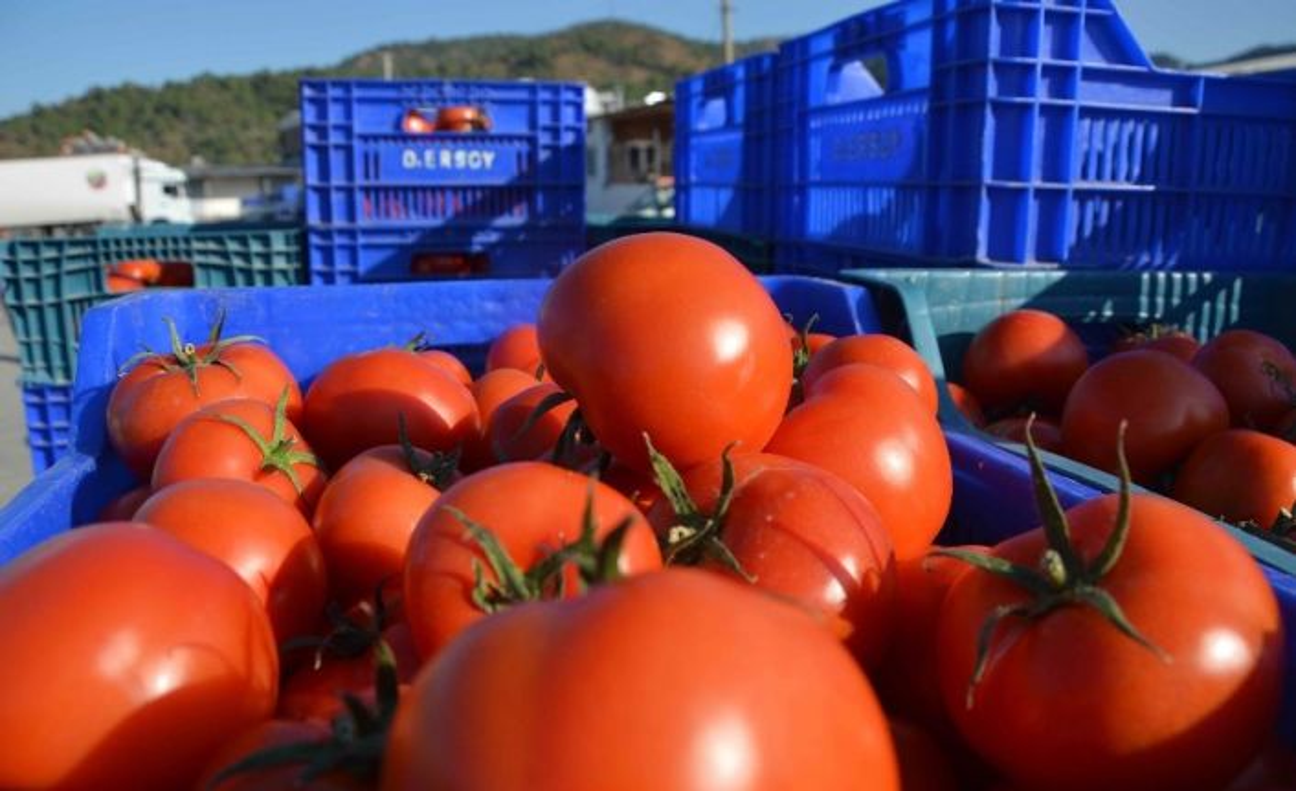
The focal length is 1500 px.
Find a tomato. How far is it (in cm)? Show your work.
Pixel: (518, 529)
Endpoints: (404, 584), (617, 492)
Apparent span = sqrt((617 - 404)**2 + (584 - 492)**2) = 232 px
Physical span ~ 7.0 cm
Distance = focal length * physical span / apparent span = 1500 * 7.0 / 232 = 45.3 cm
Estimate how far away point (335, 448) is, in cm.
63.5
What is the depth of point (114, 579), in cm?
43.7
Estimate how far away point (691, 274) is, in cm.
50.6
